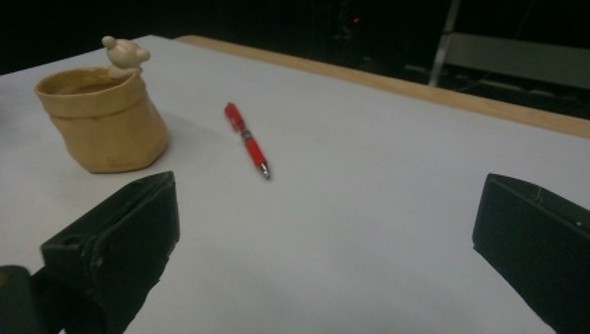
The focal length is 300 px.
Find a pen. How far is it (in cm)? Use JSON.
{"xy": [248, 139], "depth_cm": 29.9}
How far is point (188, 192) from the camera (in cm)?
25.4
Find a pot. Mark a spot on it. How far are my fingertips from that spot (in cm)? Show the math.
Where the fingertips would meet: at (318, 184), depth ≈ 11.2 cm
Pot: at (105, 125), depth ≈ 24.1 cm
Forward = object depth − fingertip depth = 24.1 − 11.2 = 12.9 cm
Right of the fingertips ≈ -16.1 cm
Down from the fingertips ≈ -3.9 cm
Straight-line distance = √(forward² + right² + down²) = √(12.9² + (-16.1)² + (-3.9)²) = 21.0 cm
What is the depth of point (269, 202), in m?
0.244
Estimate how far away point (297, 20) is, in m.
1.526
